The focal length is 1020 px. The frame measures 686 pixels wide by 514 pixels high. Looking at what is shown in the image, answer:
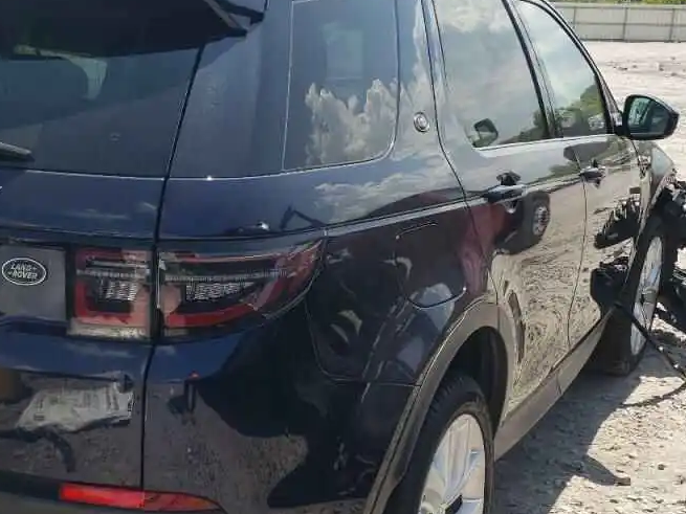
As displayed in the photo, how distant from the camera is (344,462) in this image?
2212 millimetres

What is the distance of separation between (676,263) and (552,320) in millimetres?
2548

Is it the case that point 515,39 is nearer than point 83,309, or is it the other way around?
point 83,309

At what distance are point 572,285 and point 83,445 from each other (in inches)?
91.5

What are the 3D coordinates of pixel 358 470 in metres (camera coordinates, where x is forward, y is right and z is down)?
(2.25, 0.03, 0.47)

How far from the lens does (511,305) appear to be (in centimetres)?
307

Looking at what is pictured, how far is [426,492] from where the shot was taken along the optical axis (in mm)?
2632

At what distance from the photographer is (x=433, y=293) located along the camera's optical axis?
98.6 inches

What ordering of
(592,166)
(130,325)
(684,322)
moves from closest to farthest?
(130,325) → (592,166) → (684,322)

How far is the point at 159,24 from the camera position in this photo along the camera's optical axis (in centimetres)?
218

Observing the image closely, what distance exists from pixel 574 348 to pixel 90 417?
261cm

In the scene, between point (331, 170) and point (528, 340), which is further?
point (528, 340)

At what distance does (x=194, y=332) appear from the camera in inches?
77.3

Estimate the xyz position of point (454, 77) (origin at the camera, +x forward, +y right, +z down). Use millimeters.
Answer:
(2986, 313, -511)

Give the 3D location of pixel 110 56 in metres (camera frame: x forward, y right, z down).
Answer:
(2.16, -0.50, -0.43)

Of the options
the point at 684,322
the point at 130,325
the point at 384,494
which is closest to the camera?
the point at 130,325

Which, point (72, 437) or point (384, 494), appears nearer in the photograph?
point (72, 437)

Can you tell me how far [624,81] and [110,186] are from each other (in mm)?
27629

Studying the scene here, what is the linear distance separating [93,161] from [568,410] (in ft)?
11.1

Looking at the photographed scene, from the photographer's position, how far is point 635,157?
15.3ft

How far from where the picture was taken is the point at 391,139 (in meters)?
2.54

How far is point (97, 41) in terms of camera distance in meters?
2.19

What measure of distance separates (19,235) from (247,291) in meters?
0.47
